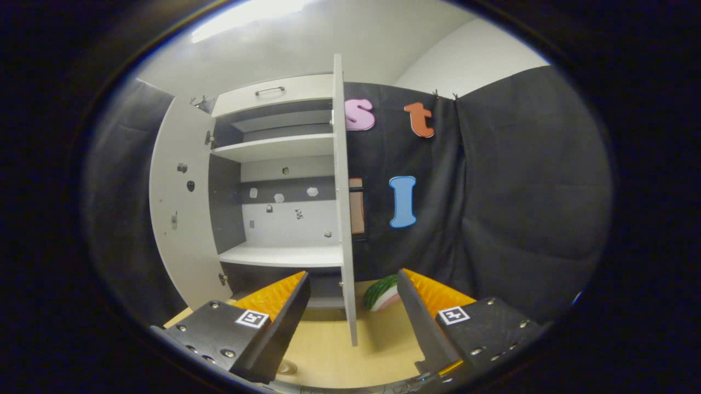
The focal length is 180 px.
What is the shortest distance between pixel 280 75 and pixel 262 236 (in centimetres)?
81.4

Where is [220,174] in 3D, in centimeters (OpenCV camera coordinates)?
(-51.4, -11.8, 54.2)

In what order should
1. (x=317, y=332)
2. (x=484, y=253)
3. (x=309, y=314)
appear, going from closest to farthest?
(x=317, y=332) < (x=309, y=314) < (x=484, y=253)

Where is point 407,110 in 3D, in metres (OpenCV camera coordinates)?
(0.338, -0.620, 0.883)

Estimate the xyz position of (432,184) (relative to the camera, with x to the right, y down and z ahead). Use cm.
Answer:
(47.2, -11.2, 93.3)

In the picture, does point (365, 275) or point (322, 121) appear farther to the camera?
point (365, 275)

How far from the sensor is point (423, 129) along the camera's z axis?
89.8 cm

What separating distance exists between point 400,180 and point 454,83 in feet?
3.772

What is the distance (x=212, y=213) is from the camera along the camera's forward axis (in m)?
0.489

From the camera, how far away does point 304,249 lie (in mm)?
720

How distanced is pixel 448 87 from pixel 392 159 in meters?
1.056

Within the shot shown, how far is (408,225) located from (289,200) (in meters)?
0.644

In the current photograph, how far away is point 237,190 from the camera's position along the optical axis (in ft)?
2.251

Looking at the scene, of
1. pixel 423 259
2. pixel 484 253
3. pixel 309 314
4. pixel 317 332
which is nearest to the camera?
pixel 317 332

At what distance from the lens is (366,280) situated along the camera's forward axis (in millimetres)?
937

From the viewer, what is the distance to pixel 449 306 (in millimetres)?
77

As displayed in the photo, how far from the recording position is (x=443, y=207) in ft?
3.013

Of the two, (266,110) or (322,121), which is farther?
(322,121)

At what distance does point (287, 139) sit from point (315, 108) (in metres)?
0.202

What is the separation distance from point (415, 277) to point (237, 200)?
807mm

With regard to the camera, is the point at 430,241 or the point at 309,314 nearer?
the point at 309,314

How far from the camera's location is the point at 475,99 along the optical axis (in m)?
0.750

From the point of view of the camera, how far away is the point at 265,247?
0.703 meters
